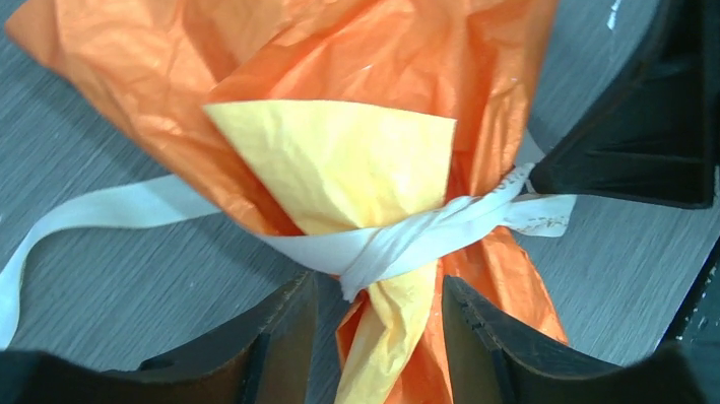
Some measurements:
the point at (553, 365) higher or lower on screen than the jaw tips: lower
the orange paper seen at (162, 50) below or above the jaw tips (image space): above
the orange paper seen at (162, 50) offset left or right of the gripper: left by 100 mm
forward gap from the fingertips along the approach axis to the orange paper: 113 mm
